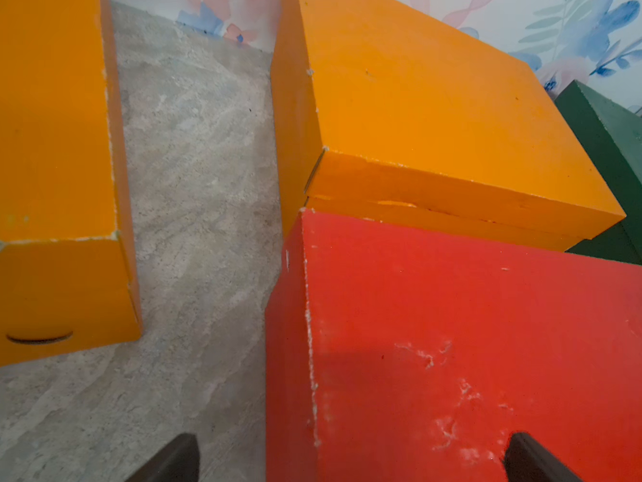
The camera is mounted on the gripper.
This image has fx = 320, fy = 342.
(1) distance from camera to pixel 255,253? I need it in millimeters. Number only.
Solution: 281
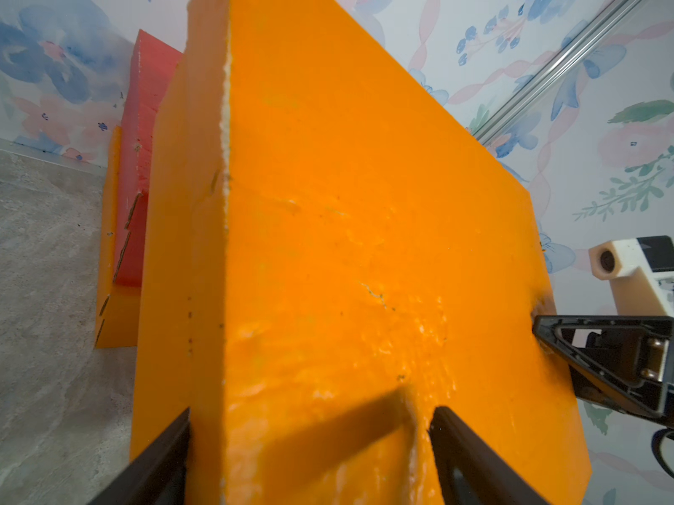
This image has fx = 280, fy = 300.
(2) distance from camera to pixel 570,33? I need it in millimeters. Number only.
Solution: 598
